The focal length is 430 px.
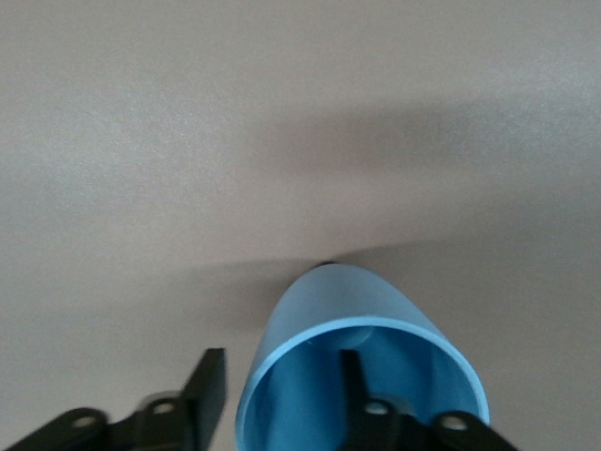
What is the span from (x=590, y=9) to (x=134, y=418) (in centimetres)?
25.3

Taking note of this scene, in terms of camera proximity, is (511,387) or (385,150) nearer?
(385,150)

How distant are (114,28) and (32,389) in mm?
191

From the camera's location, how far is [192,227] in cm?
21.6

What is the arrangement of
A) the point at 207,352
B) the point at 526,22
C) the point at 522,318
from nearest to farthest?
the point at 207,352
the point at 526,22
the point at 522,318

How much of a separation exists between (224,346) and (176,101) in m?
0.13

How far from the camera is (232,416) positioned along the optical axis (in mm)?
235

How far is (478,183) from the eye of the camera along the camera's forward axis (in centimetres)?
21.3

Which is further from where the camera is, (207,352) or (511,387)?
(511,387)

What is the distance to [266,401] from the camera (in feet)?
0.52

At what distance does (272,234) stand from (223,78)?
7.8cm

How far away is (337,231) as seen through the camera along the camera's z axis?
8.54 inches

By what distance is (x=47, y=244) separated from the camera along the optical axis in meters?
0.22

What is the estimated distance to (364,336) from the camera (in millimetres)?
215

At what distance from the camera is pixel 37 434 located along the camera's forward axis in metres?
0.10

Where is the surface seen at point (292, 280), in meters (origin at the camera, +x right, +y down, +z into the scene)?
(-0.004, 0.028, 0.221)

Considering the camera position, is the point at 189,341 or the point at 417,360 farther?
the point at 189,341

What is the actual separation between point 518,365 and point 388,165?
0.432 feet

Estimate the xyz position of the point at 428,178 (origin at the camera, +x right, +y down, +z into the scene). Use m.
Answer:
(0.064, -0.023, 0.213)

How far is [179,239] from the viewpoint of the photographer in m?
0.22

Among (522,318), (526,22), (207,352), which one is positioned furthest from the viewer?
(522,318)

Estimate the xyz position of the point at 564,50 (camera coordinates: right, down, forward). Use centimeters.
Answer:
(12.7, -8.4, 20.2)

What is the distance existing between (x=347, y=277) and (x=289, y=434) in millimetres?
64
